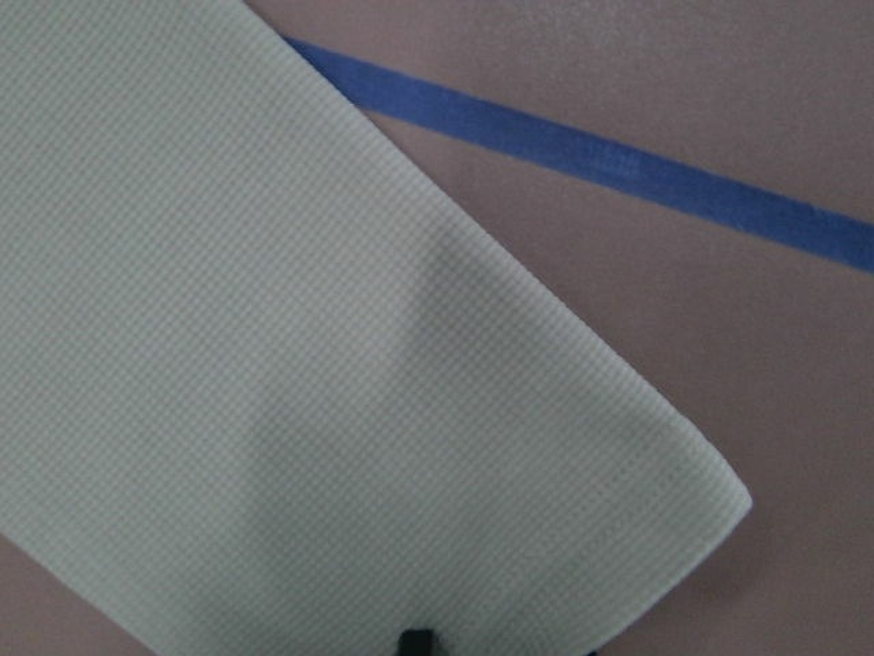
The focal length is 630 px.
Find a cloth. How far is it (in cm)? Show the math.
Position in the image: (305, 422)
Edges: (70, 584), (439, 191)
Apparent size = √((439 − 70)² + (584 − 191)²) = 539 px
Actual size ≈ 13.2 cm
Distance from the camera = focal length × actual size ÷ apparent size = 630 × 13.2 ÷ 539 = 15.4 cm
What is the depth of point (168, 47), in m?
0.15
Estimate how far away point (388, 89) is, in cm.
14.5
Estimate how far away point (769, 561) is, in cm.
14.7
